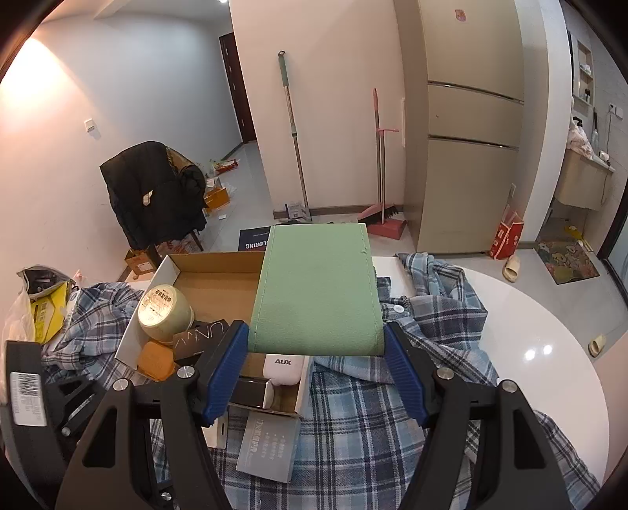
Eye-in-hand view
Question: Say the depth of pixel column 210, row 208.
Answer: 206.8 cm

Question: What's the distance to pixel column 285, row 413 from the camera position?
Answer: 17.0 cm

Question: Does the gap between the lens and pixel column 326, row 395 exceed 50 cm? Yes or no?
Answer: No

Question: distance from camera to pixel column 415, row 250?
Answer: 135.8 cm

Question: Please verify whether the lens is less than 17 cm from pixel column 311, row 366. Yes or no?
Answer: No

